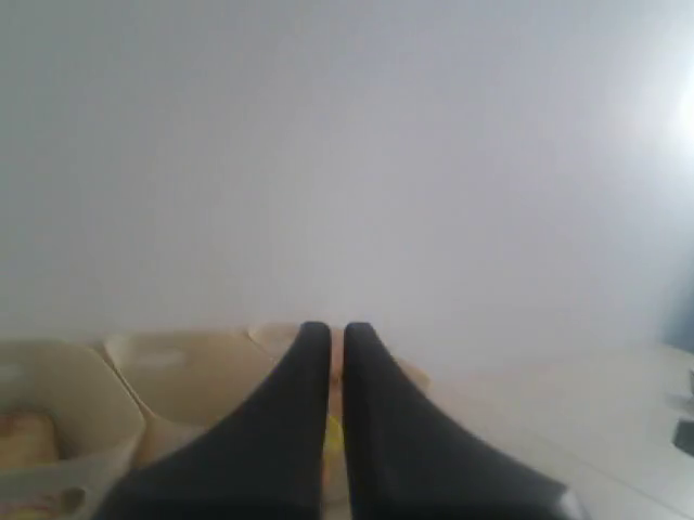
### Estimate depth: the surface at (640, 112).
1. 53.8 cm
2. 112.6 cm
2.

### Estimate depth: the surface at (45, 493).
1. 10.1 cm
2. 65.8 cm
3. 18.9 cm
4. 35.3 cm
4.

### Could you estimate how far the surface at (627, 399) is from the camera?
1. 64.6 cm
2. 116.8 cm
2.

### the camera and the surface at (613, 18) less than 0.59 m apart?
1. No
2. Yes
1.

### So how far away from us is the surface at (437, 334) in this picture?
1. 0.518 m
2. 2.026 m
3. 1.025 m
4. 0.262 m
3.

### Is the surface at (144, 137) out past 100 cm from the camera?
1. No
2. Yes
1.

